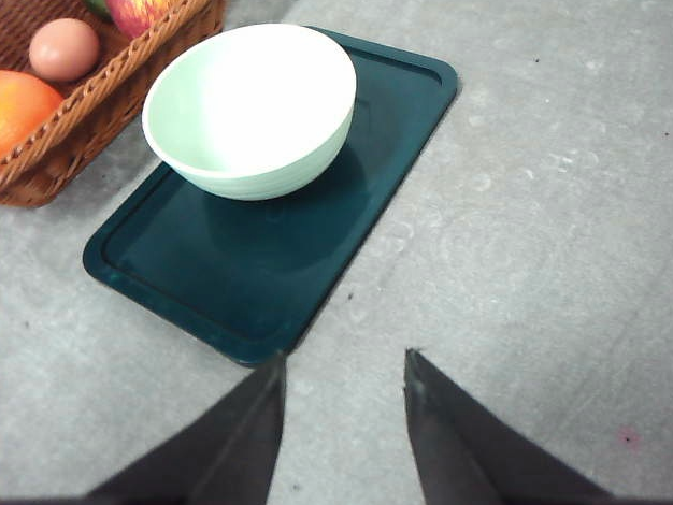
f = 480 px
**Of the two, the spot at column 442, row 157 and the spot at column 555, row 14, which one is farther back?**
spot at column 555, row 14

**Compute the depth of the spot at column 641, row 245 in camera coordinates. [m] Roughly is fine.**
0.28

**Which is the far one, the spot at column 274, row 337 or the spot at column 539, row 162?**
spot at column 539, row 162

**Find the distance between the spot at column 51, row 391 and the camera. [m] Roughly is fine.**
0.29

